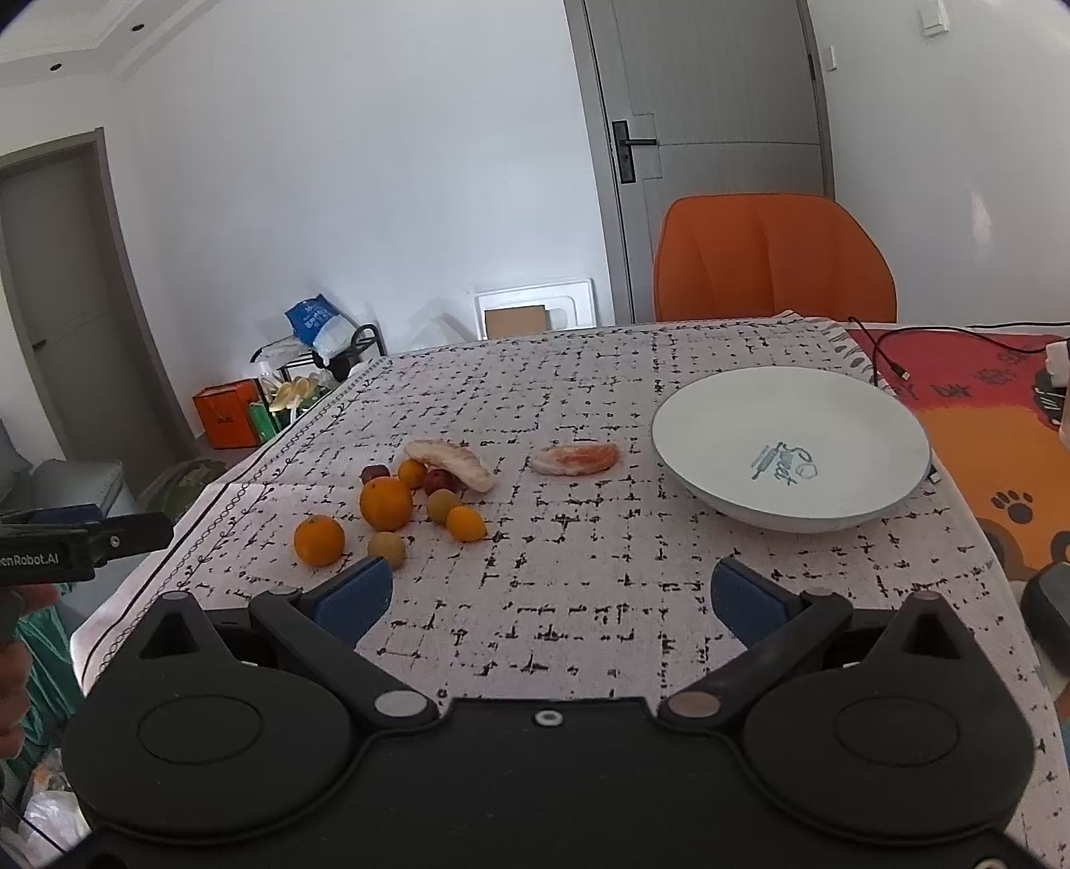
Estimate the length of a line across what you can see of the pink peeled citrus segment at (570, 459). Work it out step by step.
Actual size ≈ 6.9 cm
Edge pixels: (531, 459), (619, 459)
Size in the image = 619 − 531 = 88 px
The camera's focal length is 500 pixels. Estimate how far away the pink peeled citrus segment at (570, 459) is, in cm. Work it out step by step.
Depth = focal length × actual size / size in the image = 500 × 6.9 / 88 = 39.2 cm
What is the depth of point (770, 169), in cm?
146.5
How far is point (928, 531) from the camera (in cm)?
25.1
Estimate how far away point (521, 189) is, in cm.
167.1
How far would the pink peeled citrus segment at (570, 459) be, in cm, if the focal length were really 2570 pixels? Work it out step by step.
Depth = focal length × actual size / size in the image = 2570 × 6.9 / 88 = 201.5 cm
